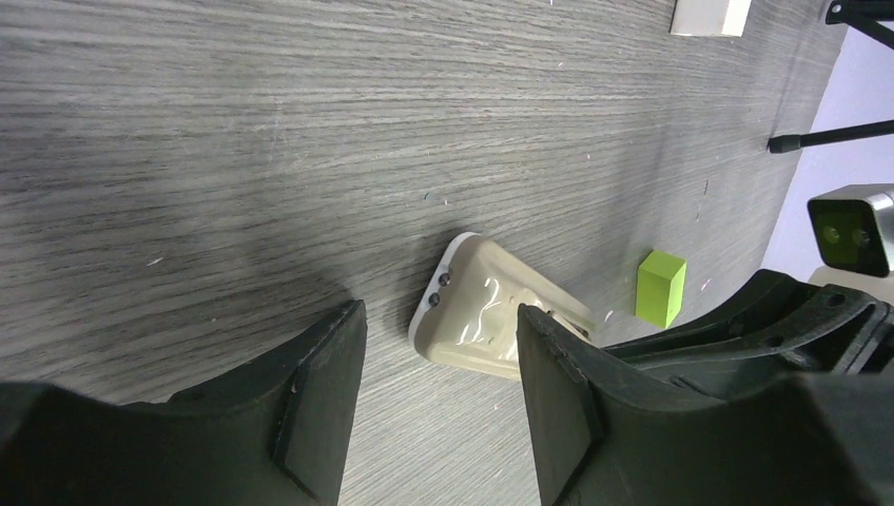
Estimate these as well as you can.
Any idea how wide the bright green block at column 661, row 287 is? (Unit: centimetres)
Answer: 3.3 centimetres
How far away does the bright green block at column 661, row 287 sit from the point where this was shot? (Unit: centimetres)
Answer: 31.4 centimetres
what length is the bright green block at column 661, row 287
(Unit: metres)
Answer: 0.055 metres
